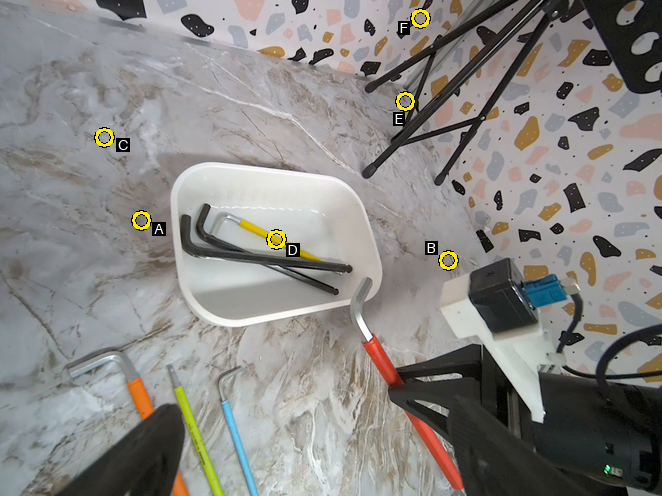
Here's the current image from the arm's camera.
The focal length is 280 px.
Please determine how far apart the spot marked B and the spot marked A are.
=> 20.8 inches
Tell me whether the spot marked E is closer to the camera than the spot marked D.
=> no
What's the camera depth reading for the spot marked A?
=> 11.3 inches
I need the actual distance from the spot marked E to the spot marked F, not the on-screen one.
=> 5.9 inches
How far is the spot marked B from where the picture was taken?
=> 22.8 inches
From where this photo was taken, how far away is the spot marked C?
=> 11.7 inches
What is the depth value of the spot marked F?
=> 24.4 inches
